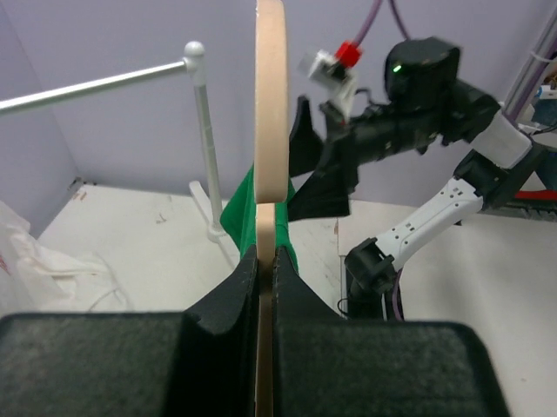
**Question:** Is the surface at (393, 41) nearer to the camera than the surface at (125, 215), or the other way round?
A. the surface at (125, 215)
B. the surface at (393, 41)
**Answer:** B.

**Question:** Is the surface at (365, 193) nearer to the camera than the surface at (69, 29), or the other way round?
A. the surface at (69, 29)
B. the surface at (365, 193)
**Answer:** A.

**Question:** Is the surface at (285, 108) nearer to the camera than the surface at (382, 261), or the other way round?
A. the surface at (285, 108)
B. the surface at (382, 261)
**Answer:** A.

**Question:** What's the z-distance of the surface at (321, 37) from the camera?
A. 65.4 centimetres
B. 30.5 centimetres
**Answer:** A.

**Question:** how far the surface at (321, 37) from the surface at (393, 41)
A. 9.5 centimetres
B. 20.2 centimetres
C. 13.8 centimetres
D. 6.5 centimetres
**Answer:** C.

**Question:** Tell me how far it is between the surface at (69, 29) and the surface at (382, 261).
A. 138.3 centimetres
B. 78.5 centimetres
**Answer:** B.

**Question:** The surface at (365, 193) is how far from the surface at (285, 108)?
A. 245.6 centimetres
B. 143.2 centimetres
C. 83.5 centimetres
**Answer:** C.

